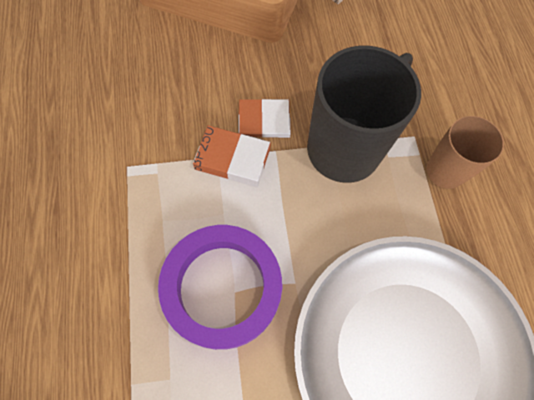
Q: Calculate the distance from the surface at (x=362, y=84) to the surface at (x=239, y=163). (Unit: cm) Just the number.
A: 14
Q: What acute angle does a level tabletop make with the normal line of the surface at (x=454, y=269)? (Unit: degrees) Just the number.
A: 60
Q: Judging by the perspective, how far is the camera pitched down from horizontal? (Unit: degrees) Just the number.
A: 69
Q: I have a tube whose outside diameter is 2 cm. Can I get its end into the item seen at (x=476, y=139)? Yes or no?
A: yes
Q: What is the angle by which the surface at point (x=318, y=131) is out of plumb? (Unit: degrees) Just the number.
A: 2
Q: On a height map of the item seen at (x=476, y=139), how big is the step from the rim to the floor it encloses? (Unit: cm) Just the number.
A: 6
